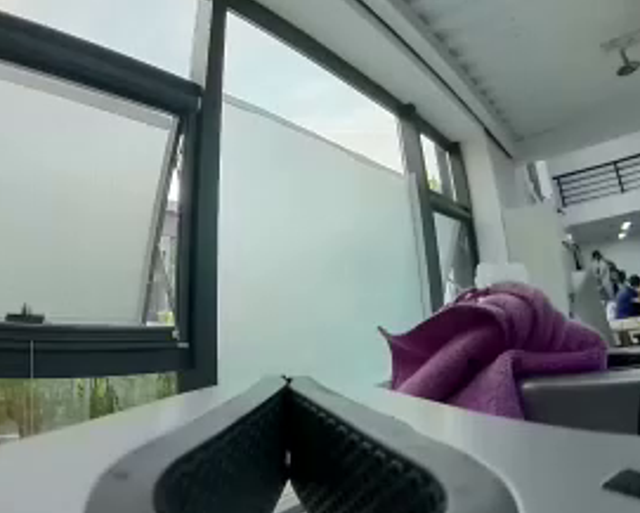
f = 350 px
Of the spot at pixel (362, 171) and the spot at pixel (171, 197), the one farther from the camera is the spot at pixel (362, 171).
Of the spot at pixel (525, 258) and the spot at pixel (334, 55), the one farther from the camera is the spot at pixel (525, 258).
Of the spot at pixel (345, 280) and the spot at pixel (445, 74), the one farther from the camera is the spot at pixel (445, 74).
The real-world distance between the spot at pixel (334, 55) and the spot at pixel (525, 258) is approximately seven feet.
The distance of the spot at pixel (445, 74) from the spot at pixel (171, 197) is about seven feet.
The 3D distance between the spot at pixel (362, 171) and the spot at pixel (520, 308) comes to six feet.
